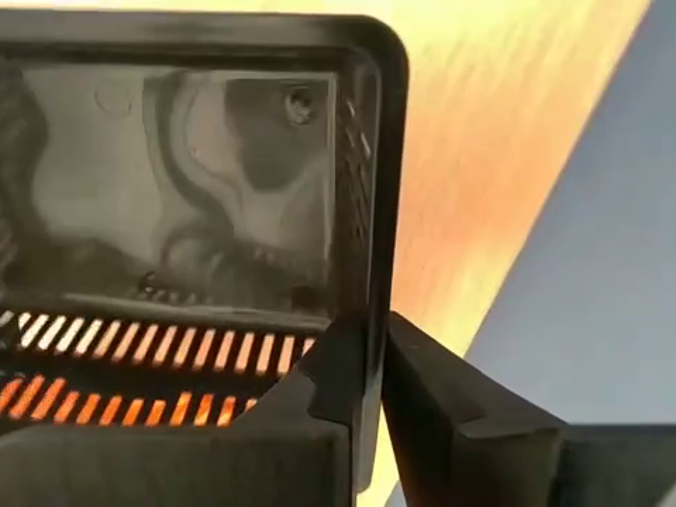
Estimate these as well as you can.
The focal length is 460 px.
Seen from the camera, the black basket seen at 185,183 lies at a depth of 6 inches.
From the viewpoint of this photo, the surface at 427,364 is 3 inches away.
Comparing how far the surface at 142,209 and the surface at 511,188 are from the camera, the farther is the surface at 142,209.
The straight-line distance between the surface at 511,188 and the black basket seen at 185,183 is 4 inches.
